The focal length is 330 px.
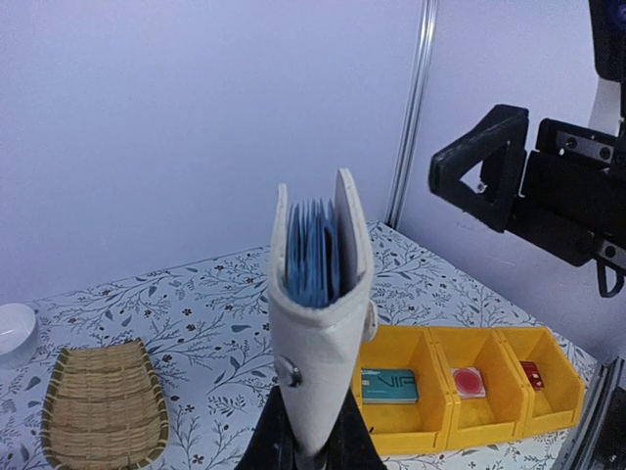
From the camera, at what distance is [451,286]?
2.267 feet

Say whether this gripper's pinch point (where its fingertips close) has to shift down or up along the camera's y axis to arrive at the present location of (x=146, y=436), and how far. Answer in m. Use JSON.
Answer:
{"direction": "down", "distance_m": 0.190}

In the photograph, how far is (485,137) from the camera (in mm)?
126

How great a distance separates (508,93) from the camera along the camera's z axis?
2.041 feet

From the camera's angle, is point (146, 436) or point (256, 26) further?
point (256, 26)

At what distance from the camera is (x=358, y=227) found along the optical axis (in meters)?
0.066

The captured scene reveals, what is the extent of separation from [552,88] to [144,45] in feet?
2.575

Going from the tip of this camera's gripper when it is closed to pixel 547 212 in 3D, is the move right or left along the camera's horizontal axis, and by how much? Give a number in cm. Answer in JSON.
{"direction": "right", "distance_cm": 12.2}

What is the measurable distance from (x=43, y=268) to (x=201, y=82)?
17.58 inches

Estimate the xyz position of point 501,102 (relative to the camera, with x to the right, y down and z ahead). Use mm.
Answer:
(440, -294, 643)

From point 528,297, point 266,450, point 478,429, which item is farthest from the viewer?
point 528,297

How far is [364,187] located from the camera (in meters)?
0.876

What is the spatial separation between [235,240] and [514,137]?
0.634m

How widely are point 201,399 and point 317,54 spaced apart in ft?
2.145

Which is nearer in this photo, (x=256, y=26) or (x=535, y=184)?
(x=535, y=184)

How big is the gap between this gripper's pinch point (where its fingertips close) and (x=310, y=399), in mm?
40

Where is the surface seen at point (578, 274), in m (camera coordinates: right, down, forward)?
(0.583, 0.096, 0.558)

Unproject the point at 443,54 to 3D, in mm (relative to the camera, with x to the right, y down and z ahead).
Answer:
(345, -454, 733)

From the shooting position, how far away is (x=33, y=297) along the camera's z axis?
47.6cm

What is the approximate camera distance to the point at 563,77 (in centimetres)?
50.2

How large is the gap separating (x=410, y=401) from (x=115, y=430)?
390 mm

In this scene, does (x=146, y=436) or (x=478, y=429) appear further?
(x=478, y=429)

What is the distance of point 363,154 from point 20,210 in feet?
2.500

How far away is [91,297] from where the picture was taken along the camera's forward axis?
0.524 m

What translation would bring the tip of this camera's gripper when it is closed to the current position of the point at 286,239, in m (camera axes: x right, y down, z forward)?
(-0.006, -0.050, -0.017)

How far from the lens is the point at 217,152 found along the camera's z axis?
23.69 inches

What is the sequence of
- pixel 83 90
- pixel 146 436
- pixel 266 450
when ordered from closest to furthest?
pixel 266 450
pixel 146 436
pixel 83 90
